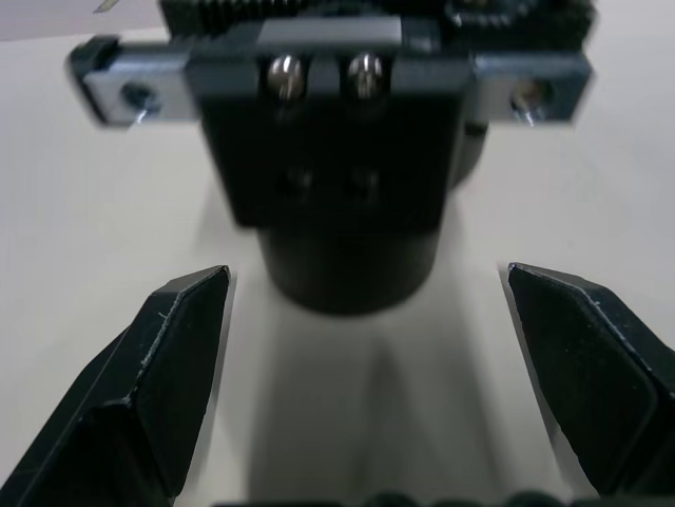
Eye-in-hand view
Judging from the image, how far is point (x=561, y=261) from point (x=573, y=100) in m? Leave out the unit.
0.061

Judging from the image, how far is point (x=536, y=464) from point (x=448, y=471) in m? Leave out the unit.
0.018

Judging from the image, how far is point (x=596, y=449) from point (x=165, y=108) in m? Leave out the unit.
0.091

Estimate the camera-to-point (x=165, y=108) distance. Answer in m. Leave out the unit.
0.067

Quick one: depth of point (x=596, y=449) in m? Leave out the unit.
0.067

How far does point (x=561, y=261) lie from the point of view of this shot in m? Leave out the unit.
0.113

